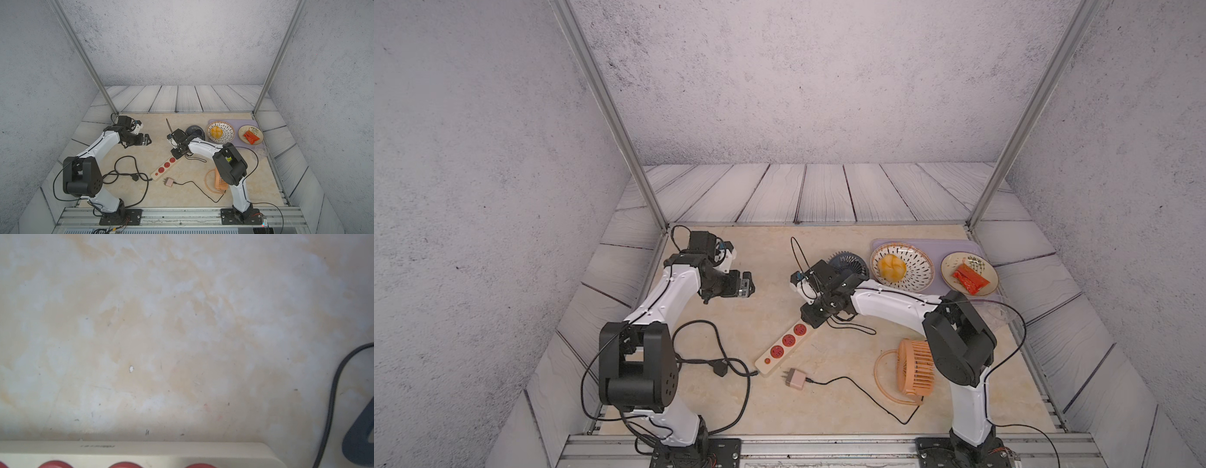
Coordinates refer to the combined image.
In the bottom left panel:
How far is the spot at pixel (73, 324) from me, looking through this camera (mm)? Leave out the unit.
138
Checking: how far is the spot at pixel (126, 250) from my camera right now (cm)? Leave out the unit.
14.1
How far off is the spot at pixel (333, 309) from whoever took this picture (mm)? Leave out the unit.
122
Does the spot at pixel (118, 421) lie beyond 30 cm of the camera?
nope
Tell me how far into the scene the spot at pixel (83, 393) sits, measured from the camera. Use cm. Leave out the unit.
13.1
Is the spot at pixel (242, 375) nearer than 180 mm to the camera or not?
yep
